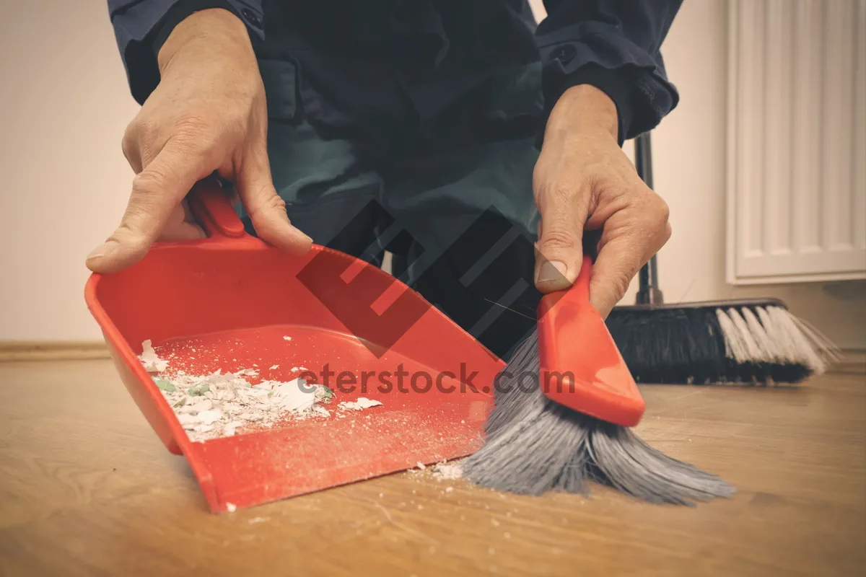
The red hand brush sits 14.6 inches from the camera.
